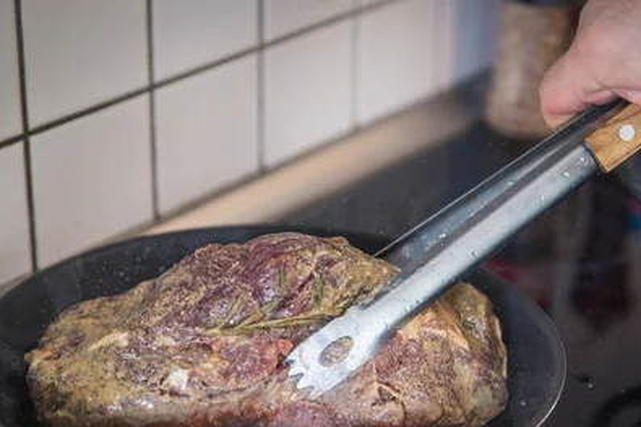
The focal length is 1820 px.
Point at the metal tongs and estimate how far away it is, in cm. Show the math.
Location: (469, 237)
Edges: (294, 377), (638, 107)
Apparent span = √((638 − 294)² + (377 − 107)²) = 437 px
Physical span ≈ 20.0 cm
Depth = focal length × physical span ÷ apparent span = 1820 × 20.0 ÷ 437 = 83.3 cm
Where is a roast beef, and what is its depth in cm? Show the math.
Location: (247, 343)
Edges: (26, 356), (503, 349)
Apparent span = √((503 − 26)² + (356 − 349)²) = 477 px
Physical span ≈ 22.0 cm
Depth = focal length × physical span ÷ apparent span = 1820 × 22.0 ÷ 477 = 83.9 cm
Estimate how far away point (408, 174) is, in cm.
114.4
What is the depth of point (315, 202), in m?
1.100
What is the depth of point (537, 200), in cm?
84.1
